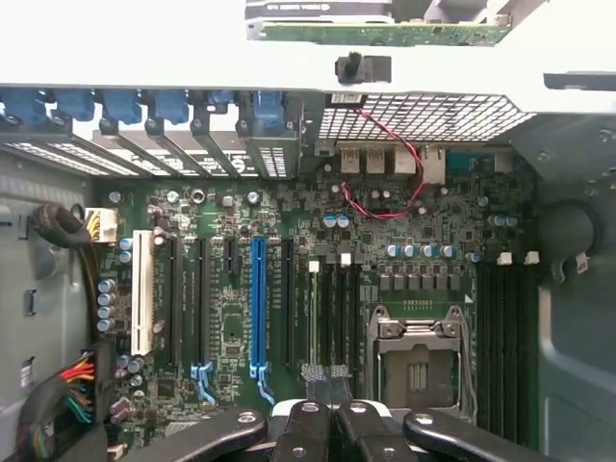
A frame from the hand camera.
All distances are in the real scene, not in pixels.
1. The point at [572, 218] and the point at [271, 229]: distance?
Between the point at [572, 218] and the point at [271, 229], the distance is 20.3 centimetres.
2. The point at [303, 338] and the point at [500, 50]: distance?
Between the point at [303, 338] and the point at [500, 50], the distance is 21.3 centimetres.
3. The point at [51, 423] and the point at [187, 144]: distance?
Between the point at [51, 423] and the point at [187, 144], the distance is 19.4 centimetres.
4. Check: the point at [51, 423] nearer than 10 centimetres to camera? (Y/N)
N
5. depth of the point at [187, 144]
The camera is separated from the point at [187, 144] by 19.2 centimetres.
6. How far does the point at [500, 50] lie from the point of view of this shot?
The camera is separated from the point at [500, 50] by 13.2 centimetres.
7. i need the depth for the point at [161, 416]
The z-distance from the camera to the point at [161, 416] is 27.1 centimetres.
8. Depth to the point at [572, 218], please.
The camera is separated from the point at [572, 218] by 24.8 centimetres.
